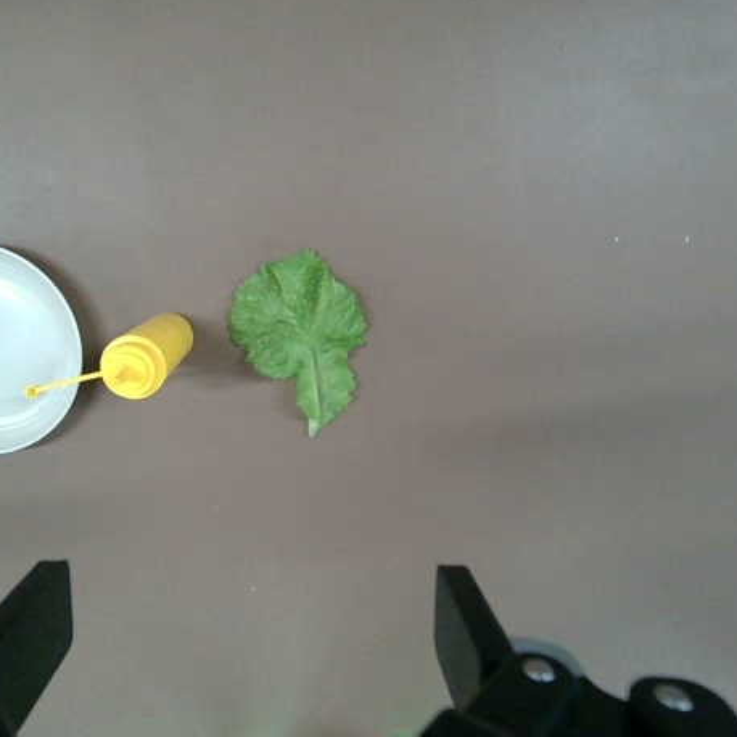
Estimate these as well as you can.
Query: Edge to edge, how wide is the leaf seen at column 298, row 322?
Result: around 5.5 in
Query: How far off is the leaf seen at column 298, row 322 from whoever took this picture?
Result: around 22.3 in
